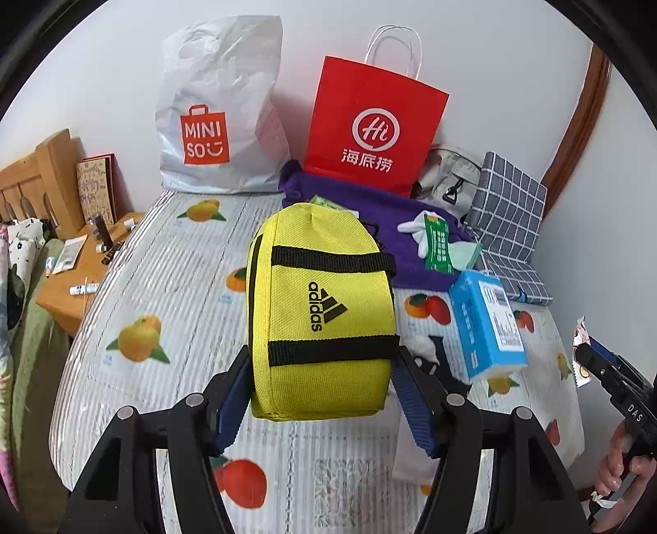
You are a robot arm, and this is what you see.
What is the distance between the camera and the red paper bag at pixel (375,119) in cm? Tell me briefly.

36.4 cm, roughly.

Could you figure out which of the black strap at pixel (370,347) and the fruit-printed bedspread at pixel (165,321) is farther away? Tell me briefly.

Probably the fruit-printed bedspread.

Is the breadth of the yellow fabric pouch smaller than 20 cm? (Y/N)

Y

